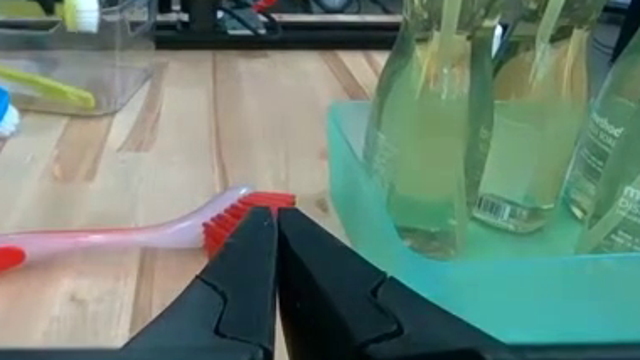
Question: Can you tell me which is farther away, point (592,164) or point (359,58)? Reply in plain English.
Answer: Ranking point (592,164) and point (359,58) by depth, the farther comes out as point (359,58).

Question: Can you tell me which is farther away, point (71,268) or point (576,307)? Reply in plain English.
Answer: Ranking point (71,268) and point (576,307) by depth, the farther comes out as point (71,268).

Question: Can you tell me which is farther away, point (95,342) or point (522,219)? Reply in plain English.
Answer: Ranking point (95,342) and point (522,219) by depth, the farther comes out as point (522,219).

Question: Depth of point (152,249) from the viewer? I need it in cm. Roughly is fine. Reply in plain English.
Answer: In this image, the depth of point (152,249) is roughly 35 cm.

